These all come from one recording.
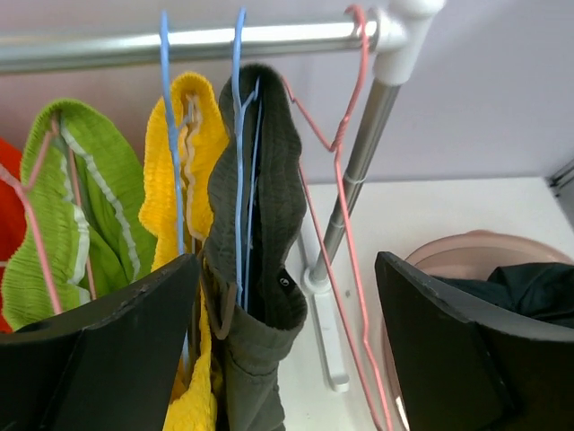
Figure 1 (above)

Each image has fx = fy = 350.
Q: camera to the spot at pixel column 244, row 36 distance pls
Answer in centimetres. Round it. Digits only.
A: 19
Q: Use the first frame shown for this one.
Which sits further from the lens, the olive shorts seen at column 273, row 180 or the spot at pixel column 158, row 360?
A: olive shorts seen at column 273, row 180
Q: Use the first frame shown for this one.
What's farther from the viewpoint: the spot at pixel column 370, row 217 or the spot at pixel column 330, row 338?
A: spot at pixel column 370, row 217
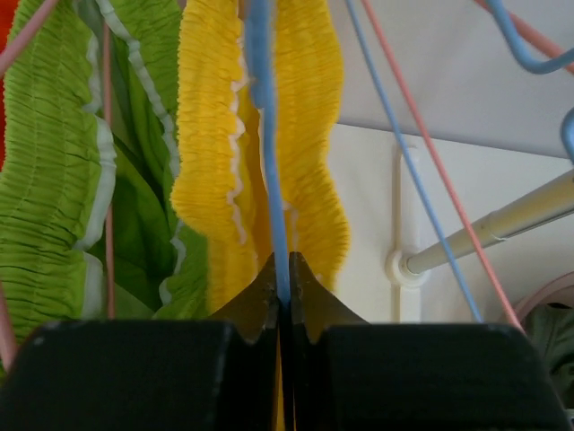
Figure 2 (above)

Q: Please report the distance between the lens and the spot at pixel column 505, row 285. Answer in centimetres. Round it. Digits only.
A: 51
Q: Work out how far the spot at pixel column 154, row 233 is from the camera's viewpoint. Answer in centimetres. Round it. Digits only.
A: 30
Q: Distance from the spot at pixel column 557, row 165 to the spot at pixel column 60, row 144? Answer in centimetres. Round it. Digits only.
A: 69
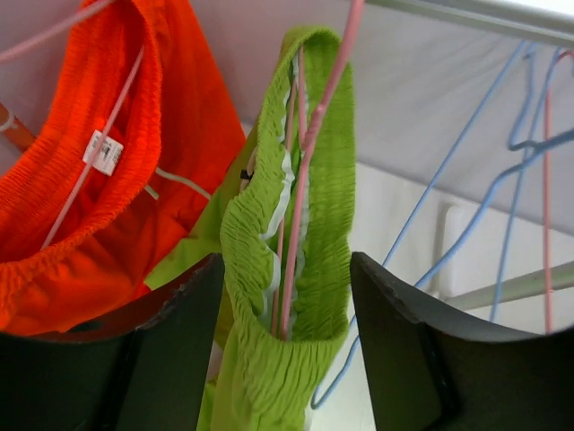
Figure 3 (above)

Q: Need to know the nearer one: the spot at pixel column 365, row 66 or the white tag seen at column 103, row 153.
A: white tag seen at column 103, row 153
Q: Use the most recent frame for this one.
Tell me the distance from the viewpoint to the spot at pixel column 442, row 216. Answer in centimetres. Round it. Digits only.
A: 64
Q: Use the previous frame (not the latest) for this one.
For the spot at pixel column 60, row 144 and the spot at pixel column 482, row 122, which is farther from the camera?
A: spot at pixel column 482, row 122
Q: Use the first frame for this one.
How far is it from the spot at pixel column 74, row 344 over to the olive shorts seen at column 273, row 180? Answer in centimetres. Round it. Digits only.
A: 33
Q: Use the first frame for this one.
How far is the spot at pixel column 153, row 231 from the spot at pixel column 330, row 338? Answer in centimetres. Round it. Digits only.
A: 40
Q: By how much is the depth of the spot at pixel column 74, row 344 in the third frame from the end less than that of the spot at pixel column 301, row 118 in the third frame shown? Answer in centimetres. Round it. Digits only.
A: 27
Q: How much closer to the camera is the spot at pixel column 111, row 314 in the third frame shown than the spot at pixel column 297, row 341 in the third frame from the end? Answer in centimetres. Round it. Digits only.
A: 52
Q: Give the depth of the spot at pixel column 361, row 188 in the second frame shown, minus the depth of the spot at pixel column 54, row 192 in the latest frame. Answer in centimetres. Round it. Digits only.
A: 26
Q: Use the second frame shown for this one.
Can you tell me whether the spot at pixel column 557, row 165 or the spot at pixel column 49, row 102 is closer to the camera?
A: spot at pixel column 49, row 102
